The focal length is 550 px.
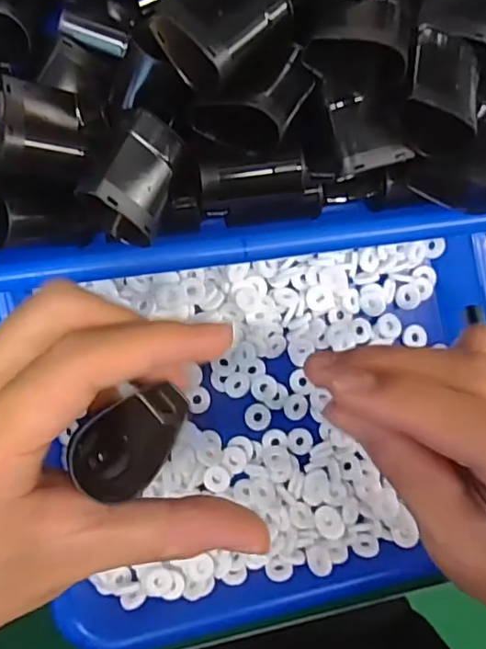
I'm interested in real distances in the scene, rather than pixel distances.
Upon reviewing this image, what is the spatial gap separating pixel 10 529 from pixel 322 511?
7.37 inches

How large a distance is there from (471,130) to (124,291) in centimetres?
16.3

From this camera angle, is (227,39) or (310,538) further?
(310,538)

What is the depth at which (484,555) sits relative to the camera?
0.179 meters

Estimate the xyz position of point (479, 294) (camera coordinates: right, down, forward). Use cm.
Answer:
(12.0, -1.7, 30.3)

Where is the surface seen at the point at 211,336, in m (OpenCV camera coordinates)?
(-0.010, 0.003, 0.157)

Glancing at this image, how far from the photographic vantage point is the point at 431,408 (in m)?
0.159

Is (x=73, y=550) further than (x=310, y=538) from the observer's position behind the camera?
No

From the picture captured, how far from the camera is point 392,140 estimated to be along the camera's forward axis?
23.1 cm

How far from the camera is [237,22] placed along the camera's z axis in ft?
0.616

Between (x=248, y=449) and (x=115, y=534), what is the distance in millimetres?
138

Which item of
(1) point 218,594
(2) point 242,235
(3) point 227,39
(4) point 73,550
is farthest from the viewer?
(1) point 218,594

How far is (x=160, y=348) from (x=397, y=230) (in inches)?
6.58

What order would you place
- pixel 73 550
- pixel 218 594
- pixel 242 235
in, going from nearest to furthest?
pixel 73 550, pixel 242 235, pixel 218 594

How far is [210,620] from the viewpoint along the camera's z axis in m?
0.285

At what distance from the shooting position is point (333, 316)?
30.4 centimetres

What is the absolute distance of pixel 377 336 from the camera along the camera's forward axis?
31.0 cm

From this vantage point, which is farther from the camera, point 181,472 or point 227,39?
point 181,472

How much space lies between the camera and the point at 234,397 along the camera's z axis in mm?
292

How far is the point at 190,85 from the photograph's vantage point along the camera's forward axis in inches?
8.08

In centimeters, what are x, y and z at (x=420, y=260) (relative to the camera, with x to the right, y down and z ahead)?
(9.3, -3.6, 31.0)

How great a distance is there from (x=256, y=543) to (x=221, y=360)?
132 millimetres
